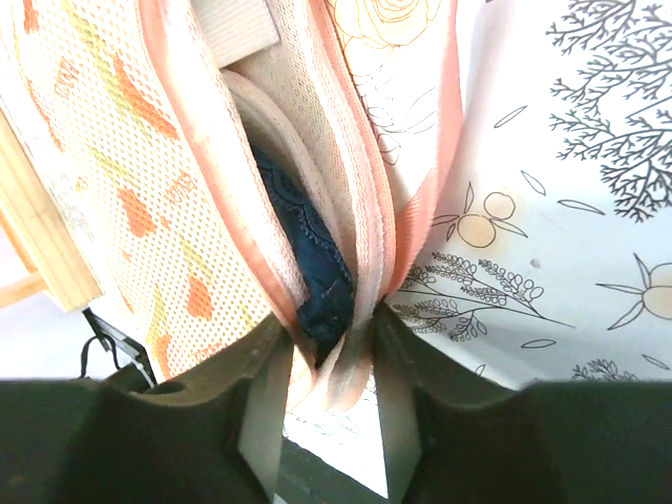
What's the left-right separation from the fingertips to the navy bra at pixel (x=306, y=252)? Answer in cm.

left by 0.8 centimetres

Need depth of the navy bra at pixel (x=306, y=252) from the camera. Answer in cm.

12.9 centimetres

